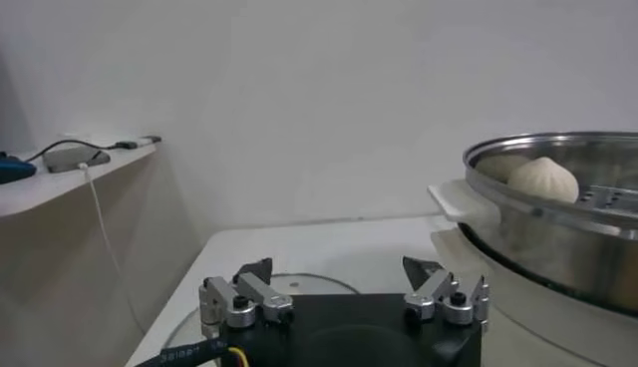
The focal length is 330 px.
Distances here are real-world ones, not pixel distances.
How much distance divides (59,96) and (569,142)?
0.920 m

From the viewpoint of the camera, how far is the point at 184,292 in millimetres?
534

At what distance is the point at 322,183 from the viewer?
2.370 feet

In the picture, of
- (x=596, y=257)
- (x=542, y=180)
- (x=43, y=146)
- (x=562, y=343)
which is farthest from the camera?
(x=43, y=146)

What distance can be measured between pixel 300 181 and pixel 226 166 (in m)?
0.164

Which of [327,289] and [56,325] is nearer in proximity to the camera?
[327,289]

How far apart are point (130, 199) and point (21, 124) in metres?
0.267

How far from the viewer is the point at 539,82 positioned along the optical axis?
646 mm

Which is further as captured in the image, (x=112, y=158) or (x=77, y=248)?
(x=77, y=248)

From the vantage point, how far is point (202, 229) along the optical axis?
765mm

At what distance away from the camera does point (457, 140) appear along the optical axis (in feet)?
2.250

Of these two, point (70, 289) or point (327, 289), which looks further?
point (70, 289)

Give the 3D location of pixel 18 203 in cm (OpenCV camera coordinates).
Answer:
(-36.3, 2.1, 38.7)

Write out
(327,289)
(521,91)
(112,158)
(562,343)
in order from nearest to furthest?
(562,343) < (327,289) < (112,158) < (521,91)

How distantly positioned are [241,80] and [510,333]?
0.600 metres

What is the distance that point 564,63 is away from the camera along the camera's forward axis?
63.4cm

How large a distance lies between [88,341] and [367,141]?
2.966 feet

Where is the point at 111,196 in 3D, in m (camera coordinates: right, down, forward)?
(-0.481, 0.023, 0.741)

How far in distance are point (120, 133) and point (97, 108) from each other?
65mm

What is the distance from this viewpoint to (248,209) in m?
0.746

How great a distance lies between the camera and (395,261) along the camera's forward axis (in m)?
0.574

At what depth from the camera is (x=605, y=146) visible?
0.418 meters

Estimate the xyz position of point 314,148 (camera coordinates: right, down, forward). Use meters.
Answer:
(-0.016, -0.082, 0.697)
